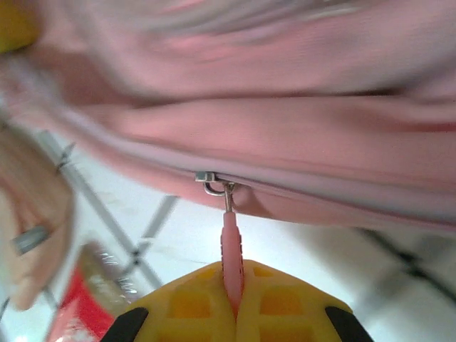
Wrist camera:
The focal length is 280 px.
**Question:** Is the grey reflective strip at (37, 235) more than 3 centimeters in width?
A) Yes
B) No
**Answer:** B

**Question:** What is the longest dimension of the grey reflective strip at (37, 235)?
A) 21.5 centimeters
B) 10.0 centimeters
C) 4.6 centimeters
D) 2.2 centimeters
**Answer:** D

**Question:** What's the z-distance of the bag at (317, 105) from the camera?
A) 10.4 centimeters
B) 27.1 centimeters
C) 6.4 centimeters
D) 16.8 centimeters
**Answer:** A

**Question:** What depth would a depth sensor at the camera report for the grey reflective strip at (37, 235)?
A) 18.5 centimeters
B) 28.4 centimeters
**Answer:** A

